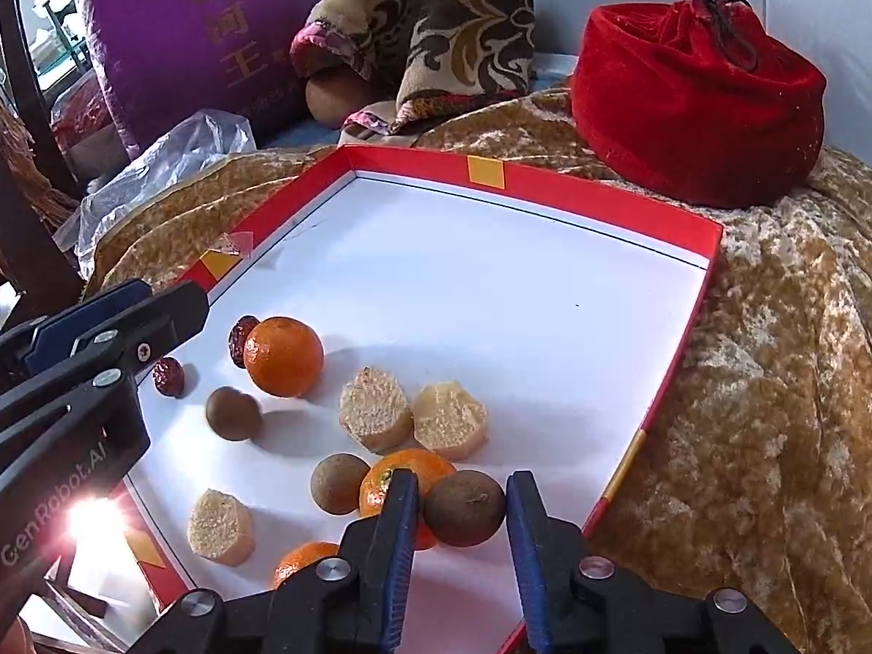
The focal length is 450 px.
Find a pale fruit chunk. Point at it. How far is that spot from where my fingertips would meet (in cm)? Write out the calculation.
Where the fingertips would meet: at (459, 491), depth ≈ 12.9 cm
Pale fruit chunk: at (450, 420), depth ≈ 15.7 cm
Ahead = object depth - fingertip depth = 15.7 - 12.9 = 2.8 cm
Right of the fingertips ≈ -0.3 cm
Down from the fingertips ≈ -1.8 cm
Straight-line distance = sqrt(ahead^2 + right^2 + down^2) = sqrt(2.8^2 + (-0.3)^2 + (-1.8)^2) = 3.3 cm
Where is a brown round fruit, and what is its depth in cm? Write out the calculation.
Position in the image: (466, 503)
Edge pixels: (426, 524), (504, 493)
Apparent span = sqrt((504 - 426)^2 + (524 - 493)^2) = 84 px
True span ≈ 2.1 cm
Distance from the camera = focal length * true span / apparent span = 450 * 2.1 / 84 = 11.2 cm
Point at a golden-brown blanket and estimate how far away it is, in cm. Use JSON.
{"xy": [832, 460], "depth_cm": 13.0}
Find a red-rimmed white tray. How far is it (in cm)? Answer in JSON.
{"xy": [547, 291], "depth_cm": 20.4}
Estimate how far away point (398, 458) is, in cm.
14.1
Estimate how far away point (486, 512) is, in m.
0.106
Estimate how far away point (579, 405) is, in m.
0.168
